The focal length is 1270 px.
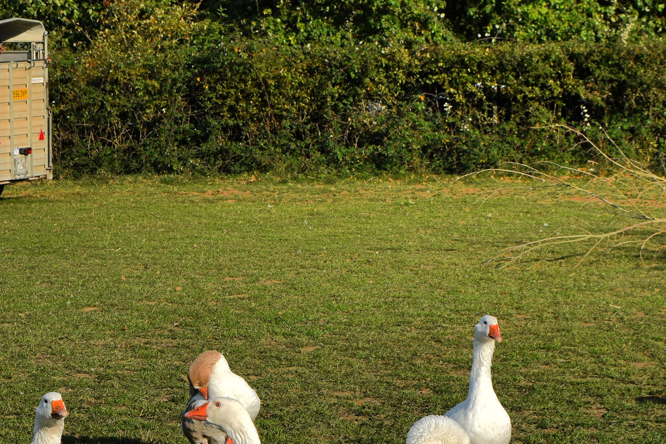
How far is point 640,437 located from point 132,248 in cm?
958

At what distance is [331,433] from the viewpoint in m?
8.19

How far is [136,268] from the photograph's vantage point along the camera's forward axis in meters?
14.9

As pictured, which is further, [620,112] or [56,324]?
[620,112]

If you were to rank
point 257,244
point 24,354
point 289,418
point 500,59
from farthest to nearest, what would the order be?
1. point 500,59
2. point 257,244
3. point 24,354
4. point 289,418

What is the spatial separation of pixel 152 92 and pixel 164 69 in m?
0.51

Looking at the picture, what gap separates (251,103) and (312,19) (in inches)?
115

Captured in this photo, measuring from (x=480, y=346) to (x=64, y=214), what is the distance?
1468cm

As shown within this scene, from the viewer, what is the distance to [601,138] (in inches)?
999

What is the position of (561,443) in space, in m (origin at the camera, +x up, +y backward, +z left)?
(-1.38, -8.09, -1.41)

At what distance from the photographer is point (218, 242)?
56.3ft

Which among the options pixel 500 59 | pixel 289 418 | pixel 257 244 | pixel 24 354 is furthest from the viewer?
pixel 500 59

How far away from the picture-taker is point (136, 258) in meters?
15.7

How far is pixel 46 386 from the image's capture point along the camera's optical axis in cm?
932

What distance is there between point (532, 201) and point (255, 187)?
538cm

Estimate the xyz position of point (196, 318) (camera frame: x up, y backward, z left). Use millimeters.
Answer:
(-907, -11939, 1290)

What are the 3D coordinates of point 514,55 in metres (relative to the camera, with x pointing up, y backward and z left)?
(3.19, -25.32, -3.45)

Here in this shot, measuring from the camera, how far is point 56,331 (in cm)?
1131

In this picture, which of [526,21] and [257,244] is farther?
[526,21]

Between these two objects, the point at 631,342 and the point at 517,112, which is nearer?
the point at 631,342

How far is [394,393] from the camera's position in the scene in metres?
9.27

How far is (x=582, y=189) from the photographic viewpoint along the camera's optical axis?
22.0 metres

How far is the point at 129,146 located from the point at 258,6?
5174 mm
